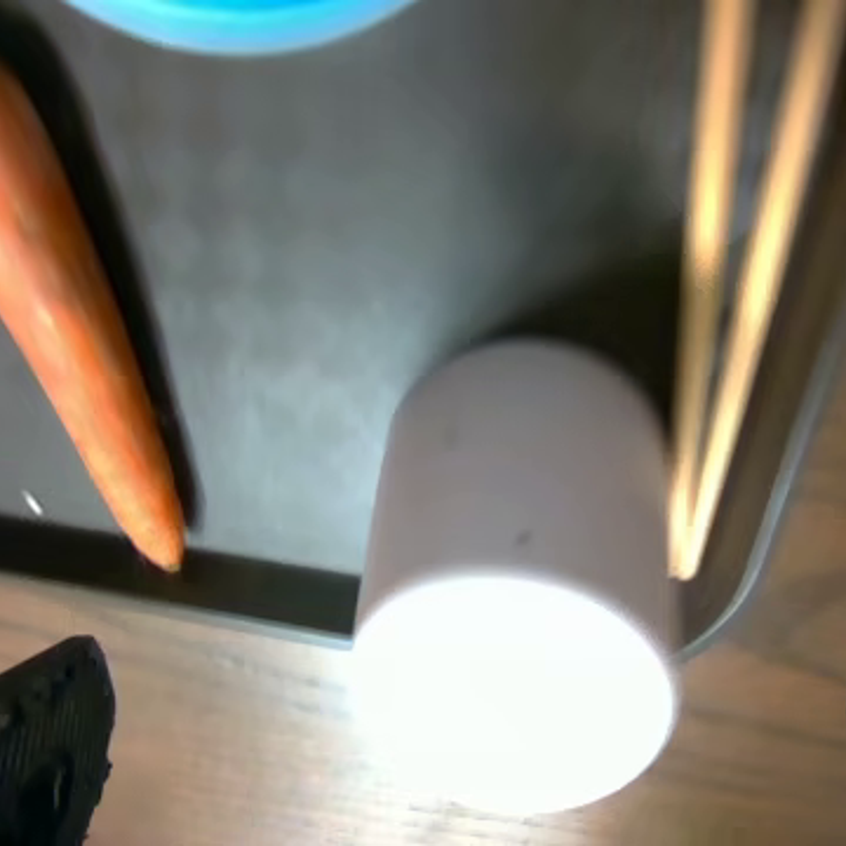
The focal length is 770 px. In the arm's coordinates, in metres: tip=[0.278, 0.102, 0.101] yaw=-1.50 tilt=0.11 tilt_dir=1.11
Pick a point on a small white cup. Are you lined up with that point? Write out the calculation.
Small white cup: pixel (513, 619)
Spot straight below the gripper: (480, 577)
Error right in the image ≈ 0.005 m
Error up in the image ≈ -0.007 m
Image right, in the arm's axes = (cos(yaw), sin(yaw)) = (cos(-1.50), sin(-1.50)) = (0.071, -0.997)
Image up, in the arm's axes = (-sin(yaw), cos(yaw)) = (0.997, 0.071)
Move = error right × image right + error up × image up = 0.005 × (0.071, -0.997) + (-0.007) × (0.997, 0.071) = (-0.007, -0.005) m
Target = tip + move = (0.278, 0.102) + (-0.007, -0.005) = (0.271, 0.097) m
Length of the move = √((-0.007)² + (-0.005)²) = 0.009 m
Lined up (within 0.02 m)? 0.009 < 0.02, so yes
